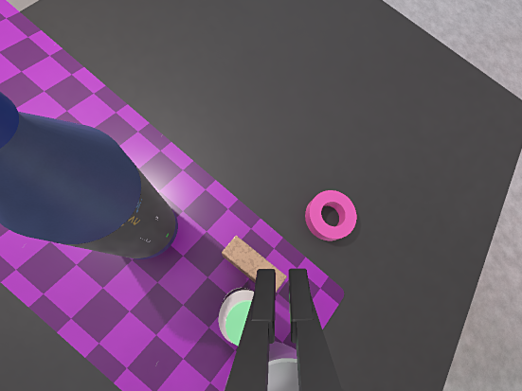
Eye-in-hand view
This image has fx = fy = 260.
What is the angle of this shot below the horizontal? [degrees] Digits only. 71
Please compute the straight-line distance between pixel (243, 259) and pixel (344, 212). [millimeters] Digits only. 145
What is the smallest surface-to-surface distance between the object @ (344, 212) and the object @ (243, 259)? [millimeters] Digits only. 70
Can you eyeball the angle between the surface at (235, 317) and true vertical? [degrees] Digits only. 90
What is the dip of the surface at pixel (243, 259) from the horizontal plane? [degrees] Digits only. 0
